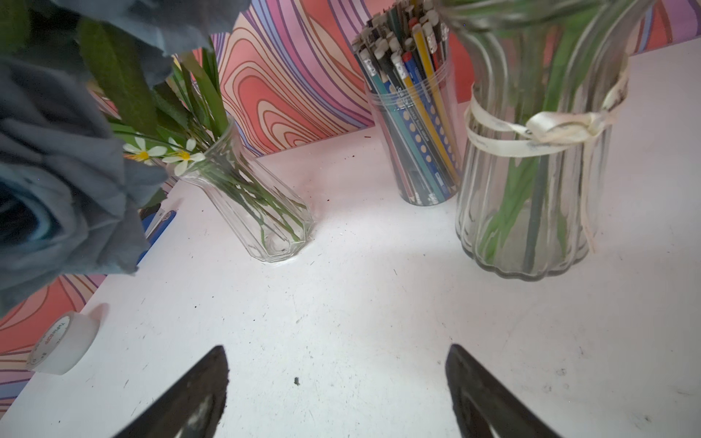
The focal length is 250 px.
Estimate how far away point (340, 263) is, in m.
0.329
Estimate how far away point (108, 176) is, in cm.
10.2
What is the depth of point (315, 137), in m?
0.584
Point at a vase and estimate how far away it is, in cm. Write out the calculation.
Location: (259, 206)
Endpoints: (206, 150), (298, 251)
Span in the image = √((298 - 206)² + (251 - 150)²) = 137 px
Physical span ≈ 17.5 cm
Depth = focal length · physical span / span in the image = 250 · 17.5 / 137 = 31.9 cm
